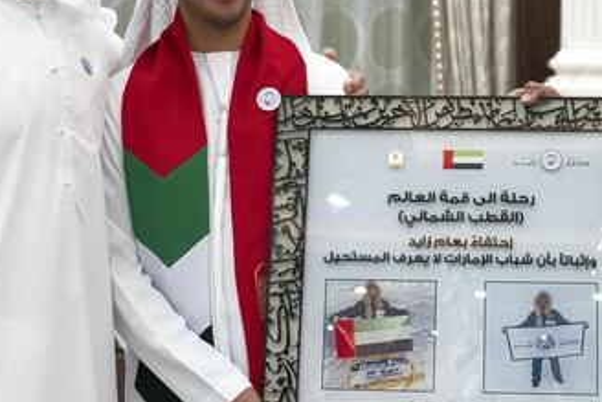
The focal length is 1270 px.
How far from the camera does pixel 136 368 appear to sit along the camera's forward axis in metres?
2.19

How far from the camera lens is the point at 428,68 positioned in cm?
670

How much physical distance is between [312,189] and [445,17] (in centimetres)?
459

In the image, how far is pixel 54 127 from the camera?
2.04 meters

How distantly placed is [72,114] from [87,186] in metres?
0.12

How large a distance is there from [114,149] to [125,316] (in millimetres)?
284

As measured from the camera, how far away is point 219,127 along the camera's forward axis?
216 centimetres

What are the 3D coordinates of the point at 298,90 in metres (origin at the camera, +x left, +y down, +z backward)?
(0.00, -0.19, -2.16)

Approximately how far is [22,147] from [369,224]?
559mm

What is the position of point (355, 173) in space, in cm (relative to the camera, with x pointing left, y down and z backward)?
(-9, -4, -206)

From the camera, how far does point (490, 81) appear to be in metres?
6.53

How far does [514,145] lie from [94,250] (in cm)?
70

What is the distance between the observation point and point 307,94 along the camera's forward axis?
214 centimetres

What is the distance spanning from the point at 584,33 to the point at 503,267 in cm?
433

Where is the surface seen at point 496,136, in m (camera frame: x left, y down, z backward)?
(-0.32, -0.10, -2.05)

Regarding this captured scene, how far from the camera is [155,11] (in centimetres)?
228

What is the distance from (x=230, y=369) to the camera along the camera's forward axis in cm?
203

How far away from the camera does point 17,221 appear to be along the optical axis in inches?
78.3
